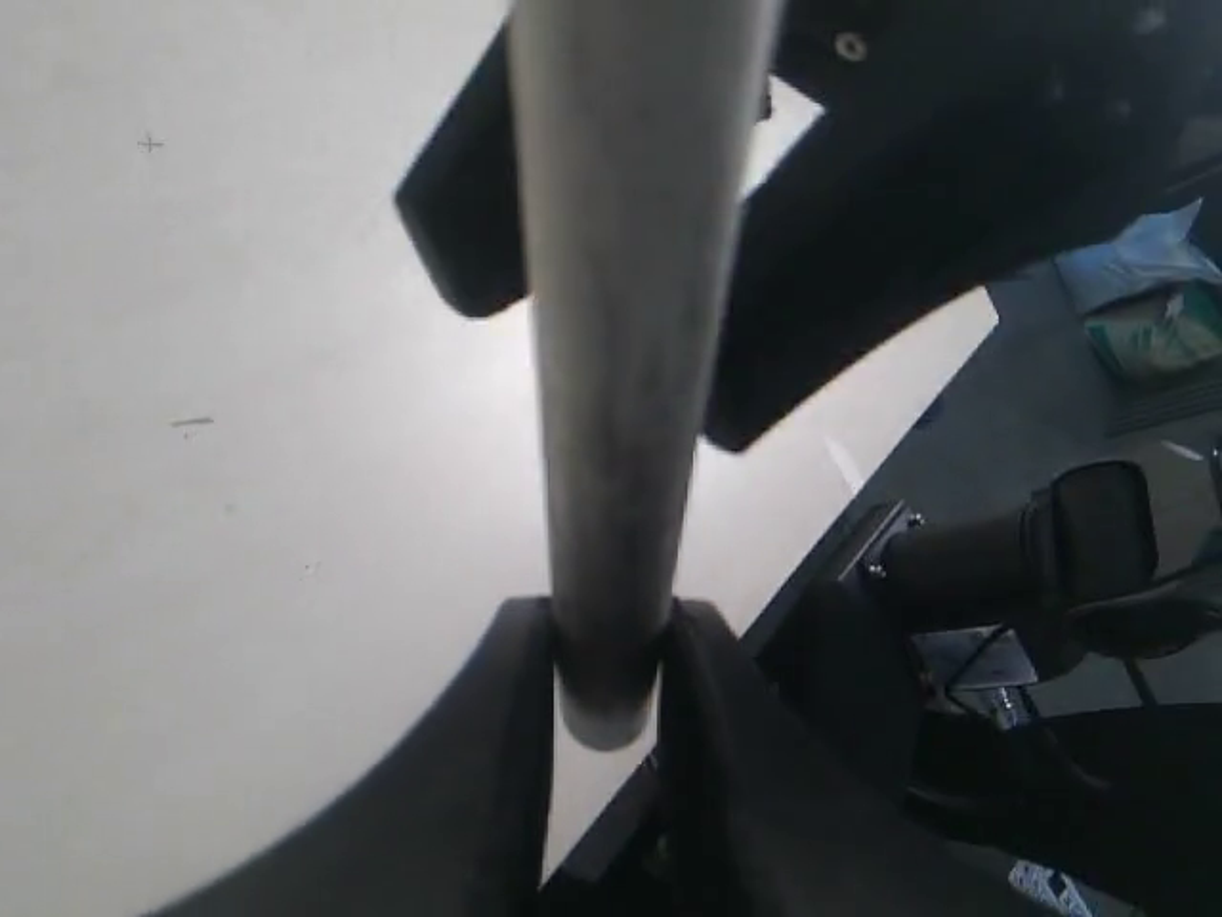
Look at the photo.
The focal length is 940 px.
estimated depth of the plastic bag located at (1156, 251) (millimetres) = 3535
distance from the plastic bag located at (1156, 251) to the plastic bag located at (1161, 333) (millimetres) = 308
